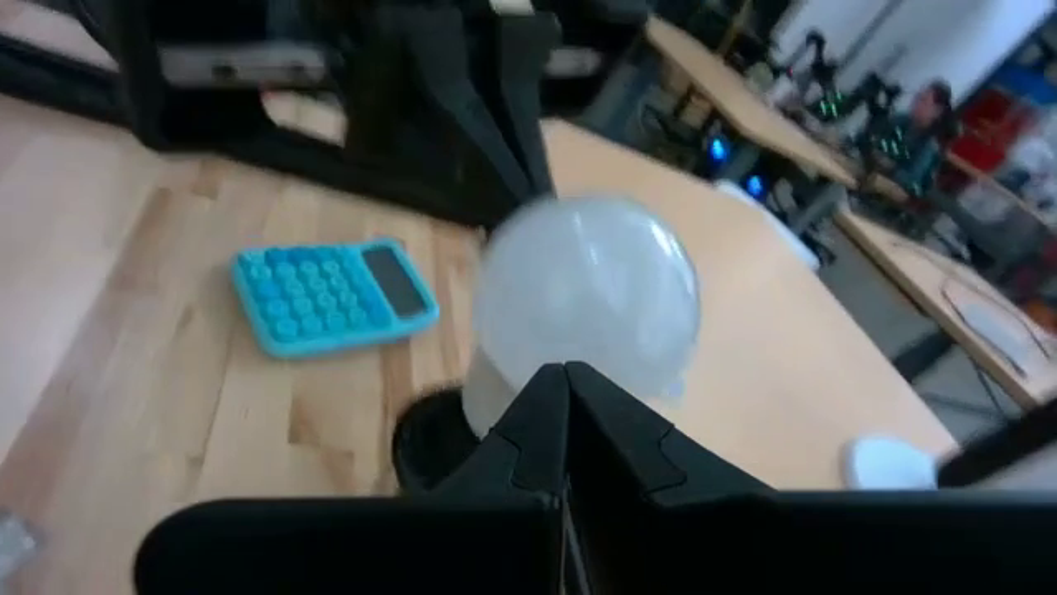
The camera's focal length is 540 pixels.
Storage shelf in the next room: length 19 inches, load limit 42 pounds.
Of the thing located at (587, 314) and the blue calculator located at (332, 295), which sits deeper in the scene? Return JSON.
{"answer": "blue calculator"}
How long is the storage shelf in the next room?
The storage shelf is 19 inches long.
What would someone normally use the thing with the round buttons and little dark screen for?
It is normally used for doing arithmetic.
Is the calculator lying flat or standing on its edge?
The calculator is lying flat on the table.
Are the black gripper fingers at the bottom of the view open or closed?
They look closed.
